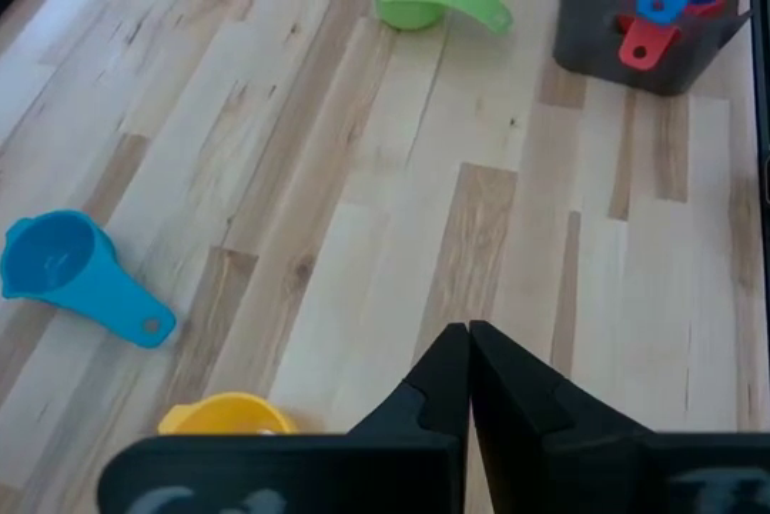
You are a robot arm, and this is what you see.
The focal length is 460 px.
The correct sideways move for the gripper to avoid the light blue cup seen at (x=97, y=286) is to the right.
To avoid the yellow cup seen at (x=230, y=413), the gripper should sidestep right.
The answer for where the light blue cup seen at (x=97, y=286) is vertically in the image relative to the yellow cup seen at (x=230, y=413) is up.
